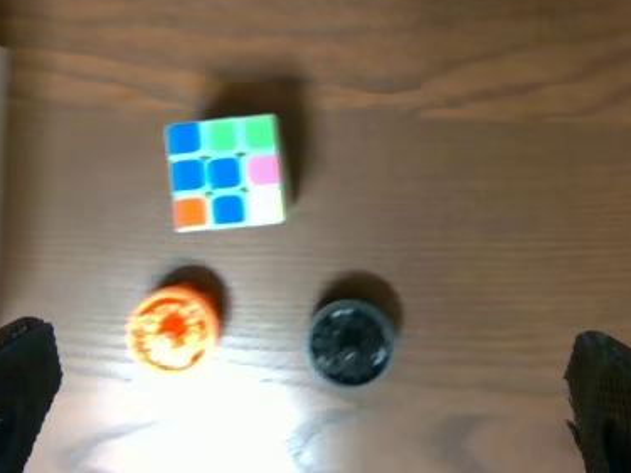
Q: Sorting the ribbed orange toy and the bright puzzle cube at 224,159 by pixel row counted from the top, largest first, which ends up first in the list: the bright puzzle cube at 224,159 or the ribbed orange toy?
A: the ribbed orange toy
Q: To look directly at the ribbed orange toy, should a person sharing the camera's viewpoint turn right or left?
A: left
